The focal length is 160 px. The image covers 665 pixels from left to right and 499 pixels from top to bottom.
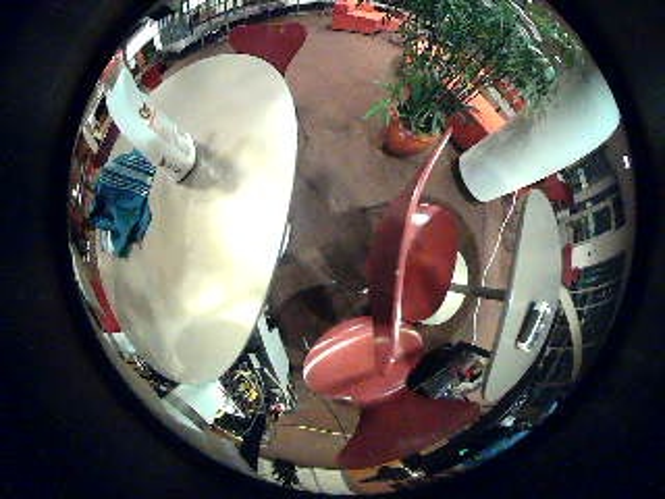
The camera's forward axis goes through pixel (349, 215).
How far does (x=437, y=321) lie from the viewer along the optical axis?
36.89 inches

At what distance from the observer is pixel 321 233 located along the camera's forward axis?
1.004 m

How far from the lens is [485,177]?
1066 mm

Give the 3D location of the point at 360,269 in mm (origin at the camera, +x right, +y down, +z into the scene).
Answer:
(57, 394, 987)

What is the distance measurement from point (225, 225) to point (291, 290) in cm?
85.6

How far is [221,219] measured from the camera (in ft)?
0.593

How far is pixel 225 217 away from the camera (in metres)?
0.183

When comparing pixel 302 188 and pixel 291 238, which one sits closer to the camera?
pixel 291 238

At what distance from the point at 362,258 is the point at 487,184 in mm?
1228

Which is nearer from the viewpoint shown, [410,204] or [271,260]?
[271,260]

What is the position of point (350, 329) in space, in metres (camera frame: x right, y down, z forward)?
(-0.006, 0.460, 0.506)

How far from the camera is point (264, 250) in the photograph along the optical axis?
0.183 metres

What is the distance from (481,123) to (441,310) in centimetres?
174.1

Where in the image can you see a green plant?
[458,61]

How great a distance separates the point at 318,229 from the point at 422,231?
63.3cm

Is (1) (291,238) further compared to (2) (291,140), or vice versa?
(1) (291,238)

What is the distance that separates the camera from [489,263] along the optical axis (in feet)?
3.885

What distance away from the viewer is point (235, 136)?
0.706ft
